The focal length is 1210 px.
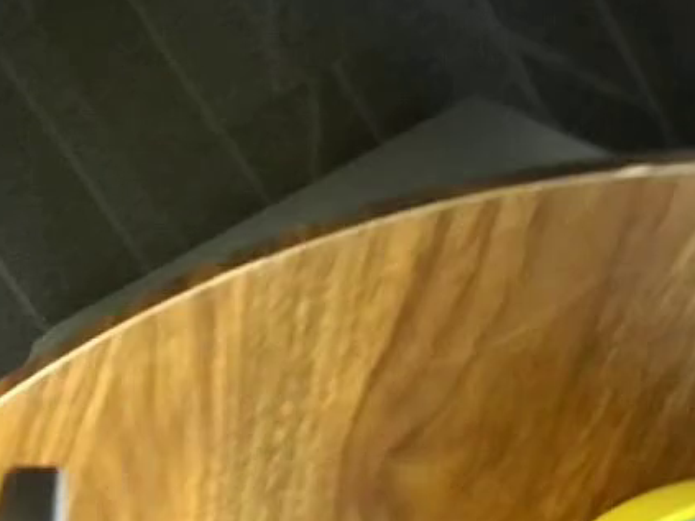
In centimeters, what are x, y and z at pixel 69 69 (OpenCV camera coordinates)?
(-31.5, -21.6, 136.1)

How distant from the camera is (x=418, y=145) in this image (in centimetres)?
134.0

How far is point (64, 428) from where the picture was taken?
0.36 m

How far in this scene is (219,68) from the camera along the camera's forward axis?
1.38 meters

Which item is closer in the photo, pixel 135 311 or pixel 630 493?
pixel 135 311

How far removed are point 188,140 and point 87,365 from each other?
1.06m

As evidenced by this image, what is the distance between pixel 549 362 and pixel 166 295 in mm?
116

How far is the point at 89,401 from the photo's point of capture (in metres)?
0.36

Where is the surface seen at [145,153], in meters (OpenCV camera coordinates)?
(-0.235, -0.124, 1.393)

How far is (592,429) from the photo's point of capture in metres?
0.38

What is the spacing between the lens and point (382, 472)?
37.6 centimetres

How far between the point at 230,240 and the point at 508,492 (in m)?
1.05

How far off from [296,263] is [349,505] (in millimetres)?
80

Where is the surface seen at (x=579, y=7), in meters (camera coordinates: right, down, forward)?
(0.248, -0.276, 1.430)

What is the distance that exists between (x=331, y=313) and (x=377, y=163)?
3.288 ft

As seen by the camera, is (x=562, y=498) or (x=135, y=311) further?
(x=562, y=498)

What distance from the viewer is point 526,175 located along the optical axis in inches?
14.40

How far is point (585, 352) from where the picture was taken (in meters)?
0.38

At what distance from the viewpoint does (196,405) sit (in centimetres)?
36.3

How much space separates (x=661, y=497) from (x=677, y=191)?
0.09 m
